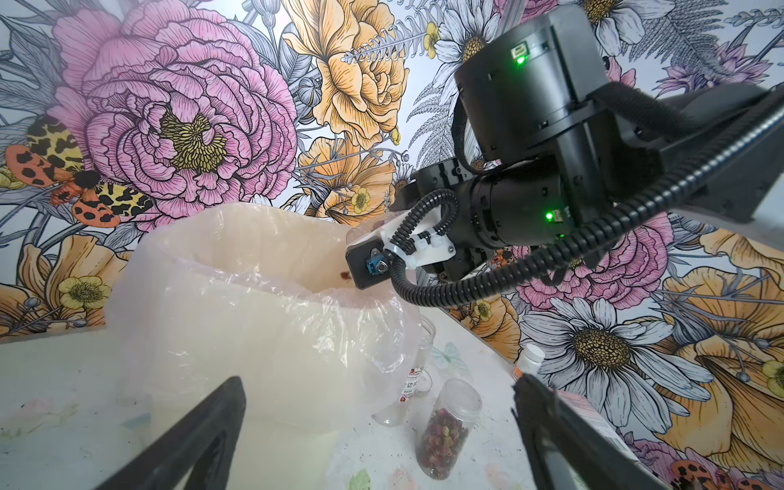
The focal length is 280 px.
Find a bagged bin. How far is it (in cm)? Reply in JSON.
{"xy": [235, 297], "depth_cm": 19.2}
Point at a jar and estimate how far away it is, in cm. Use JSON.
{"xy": [458, 404], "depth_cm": 36.7}
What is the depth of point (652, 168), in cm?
14.2
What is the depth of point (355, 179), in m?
0.701
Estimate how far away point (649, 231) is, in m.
0.593
